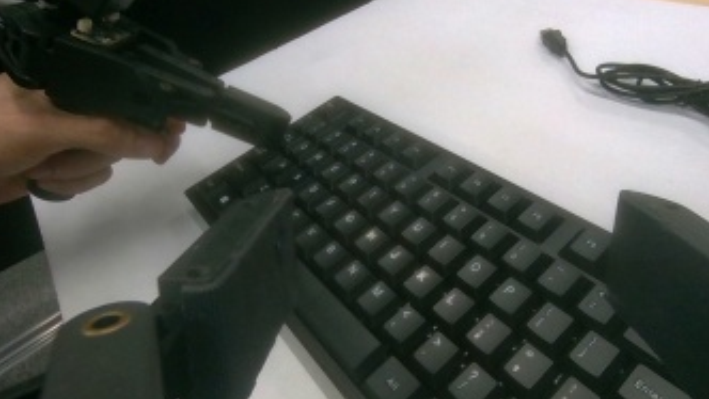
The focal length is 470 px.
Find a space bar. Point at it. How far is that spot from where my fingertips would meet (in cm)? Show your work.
Where the fingertips would meet: at (445, 221), depth ≈ 11.2 cm
Space bar: at (349, 340), depth ≈ 18.7 cm
Ahead = object depth - fingertip depth = 18.7 - 11.2 = 7.5 cm
Right of the fingertips ≈ -3.3 cm
Down from the fingertips ≈ 5.4 cm
Straight-line distance = √(ahead² + right² + down²) = √(7.5² + (-3.3)² + 5.4²) = 9.8 cm
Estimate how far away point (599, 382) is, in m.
0.155
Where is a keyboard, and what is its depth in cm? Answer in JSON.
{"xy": [458, 327], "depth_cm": 18.1}
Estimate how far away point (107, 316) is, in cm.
6.3
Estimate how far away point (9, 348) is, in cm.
108.4
